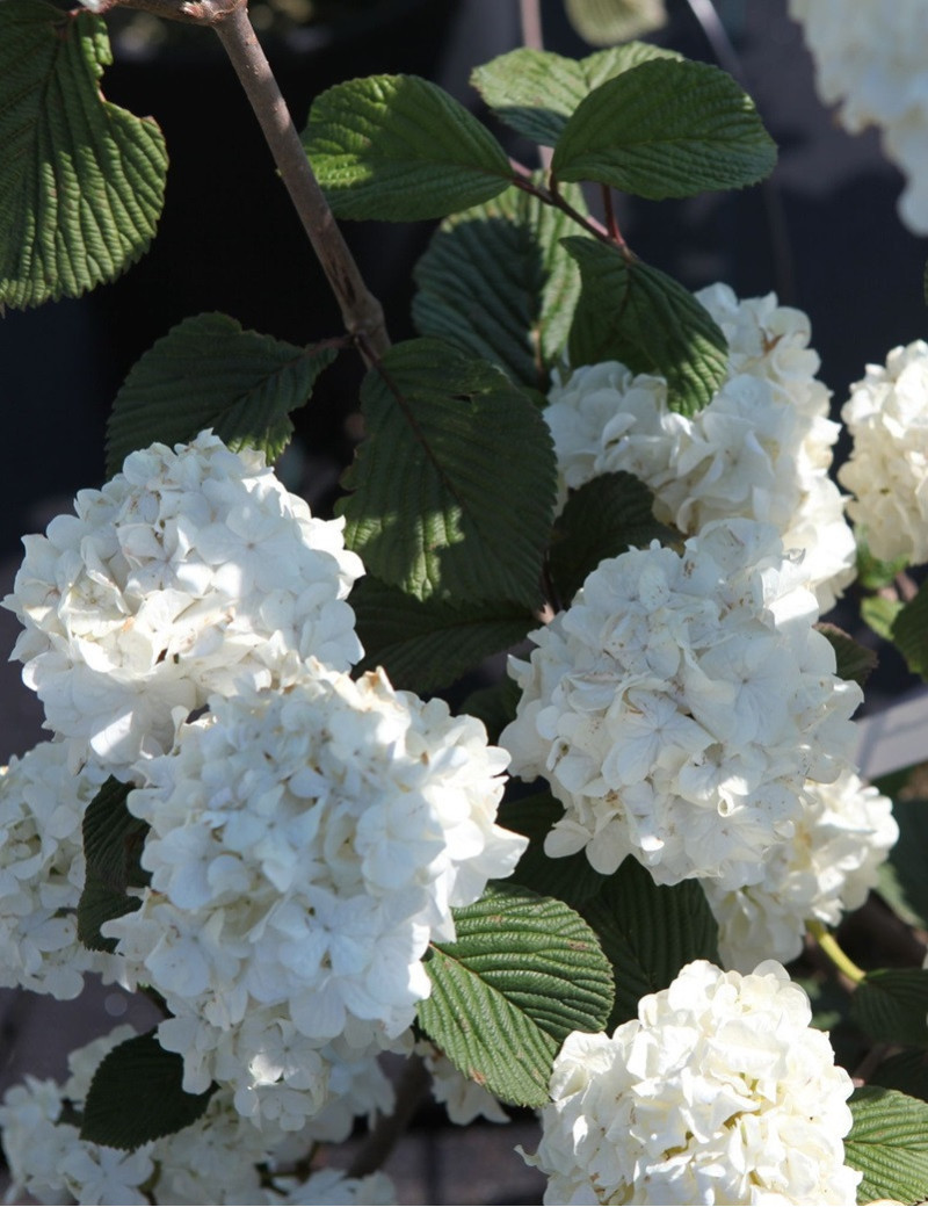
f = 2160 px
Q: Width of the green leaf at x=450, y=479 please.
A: 4.4 centimetres
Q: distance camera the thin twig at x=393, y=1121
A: 55.3 centimetres
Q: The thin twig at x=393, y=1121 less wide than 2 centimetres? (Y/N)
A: Y
